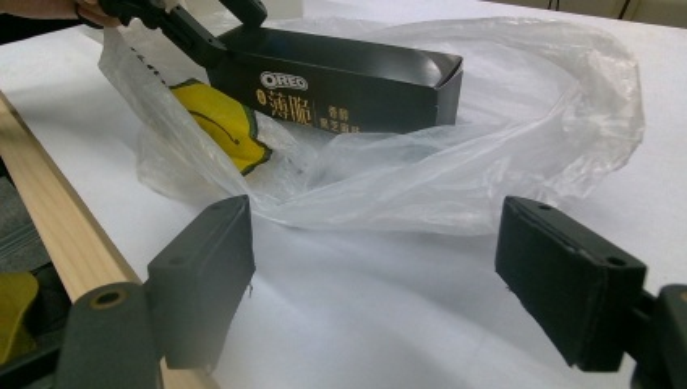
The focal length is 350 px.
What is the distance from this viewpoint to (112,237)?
20.5 cm

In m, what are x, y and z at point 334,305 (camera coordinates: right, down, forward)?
(-0.004, 0.052, 0.164)

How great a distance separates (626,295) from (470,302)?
0.10 m

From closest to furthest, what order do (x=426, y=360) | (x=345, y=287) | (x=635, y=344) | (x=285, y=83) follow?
(x=635, y=344) → (x=426, y=360) → (x=345, y=287) → (x=285, y=83)

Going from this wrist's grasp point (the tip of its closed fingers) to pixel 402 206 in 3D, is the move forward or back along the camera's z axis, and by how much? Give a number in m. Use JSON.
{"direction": "forward", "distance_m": 0.052}

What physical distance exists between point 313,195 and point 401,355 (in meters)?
0.09

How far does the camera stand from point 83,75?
0.39 m

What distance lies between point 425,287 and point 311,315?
0.06 metres

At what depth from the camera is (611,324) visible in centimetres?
6.6

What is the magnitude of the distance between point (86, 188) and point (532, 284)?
0.898ft

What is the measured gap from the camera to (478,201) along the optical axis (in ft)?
0.49

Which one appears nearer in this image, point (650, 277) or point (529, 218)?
point (529, 218)

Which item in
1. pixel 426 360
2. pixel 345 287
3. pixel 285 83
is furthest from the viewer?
pixel 285 83

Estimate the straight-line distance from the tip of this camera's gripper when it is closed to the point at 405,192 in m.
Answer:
0.06

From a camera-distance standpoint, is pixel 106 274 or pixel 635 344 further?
pixel 106 274

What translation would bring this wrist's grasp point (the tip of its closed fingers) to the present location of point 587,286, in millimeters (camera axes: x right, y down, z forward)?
(38, 11, -45)

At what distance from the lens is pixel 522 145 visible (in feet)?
0.47

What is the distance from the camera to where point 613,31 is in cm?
35.4

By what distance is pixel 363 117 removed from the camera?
0.721 feet

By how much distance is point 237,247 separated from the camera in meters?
0.09

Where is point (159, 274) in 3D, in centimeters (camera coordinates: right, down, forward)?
(-3.4, 1.5, 6.5)

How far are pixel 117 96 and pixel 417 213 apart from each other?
1.089ft

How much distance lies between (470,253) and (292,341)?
96mm

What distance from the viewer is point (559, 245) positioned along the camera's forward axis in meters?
0.07

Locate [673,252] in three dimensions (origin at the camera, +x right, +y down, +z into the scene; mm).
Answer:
(159, 28, 168)

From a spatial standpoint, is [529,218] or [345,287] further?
[345,287]

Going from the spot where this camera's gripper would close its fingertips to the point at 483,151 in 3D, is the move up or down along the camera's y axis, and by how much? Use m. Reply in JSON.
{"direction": "up", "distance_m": 0.025}
